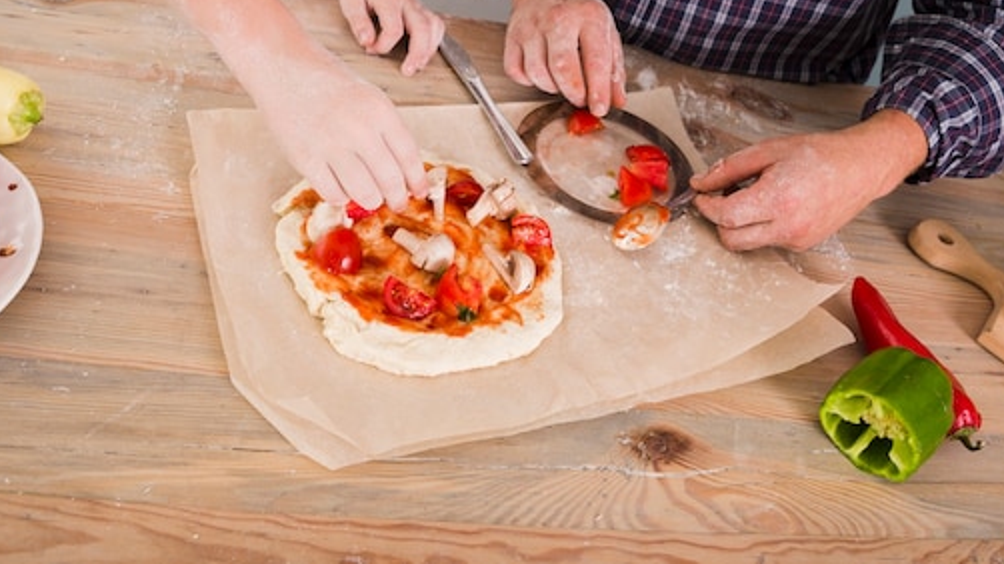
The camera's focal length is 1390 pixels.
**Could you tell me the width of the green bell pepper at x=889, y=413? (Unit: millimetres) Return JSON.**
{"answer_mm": 74}

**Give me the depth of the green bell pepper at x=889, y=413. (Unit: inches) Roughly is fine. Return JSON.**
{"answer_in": 34}

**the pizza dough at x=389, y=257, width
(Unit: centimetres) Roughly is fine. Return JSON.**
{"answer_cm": 19}

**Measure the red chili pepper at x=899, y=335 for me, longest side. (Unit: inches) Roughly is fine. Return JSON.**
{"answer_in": 6}

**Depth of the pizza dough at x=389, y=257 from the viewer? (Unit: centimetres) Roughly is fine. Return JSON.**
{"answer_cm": 93}

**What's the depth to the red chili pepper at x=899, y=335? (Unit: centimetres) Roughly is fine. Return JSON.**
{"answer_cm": 94}

